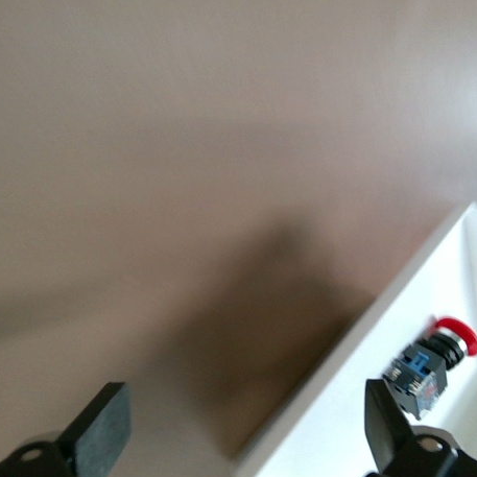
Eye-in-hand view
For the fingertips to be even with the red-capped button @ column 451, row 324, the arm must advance 9.1 in.
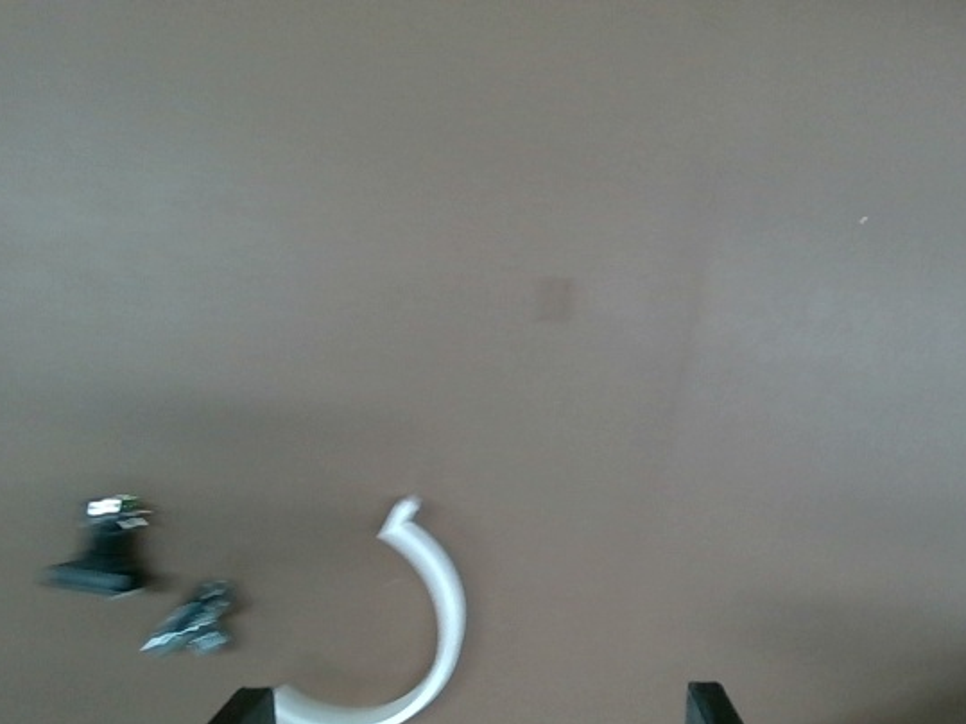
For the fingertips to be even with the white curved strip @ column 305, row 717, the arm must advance 12.1 in.
